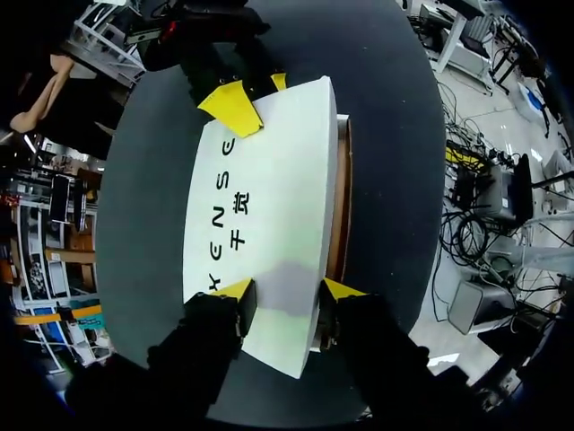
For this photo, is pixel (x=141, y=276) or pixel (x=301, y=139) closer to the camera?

pixel (x=301, y=139)

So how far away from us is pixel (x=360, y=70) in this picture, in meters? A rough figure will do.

about 0.17 meters

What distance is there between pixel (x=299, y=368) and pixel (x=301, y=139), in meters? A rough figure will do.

about 0.15 meters

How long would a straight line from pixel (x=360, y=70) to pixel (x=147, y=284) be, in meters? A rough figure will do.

about 0.43 meters

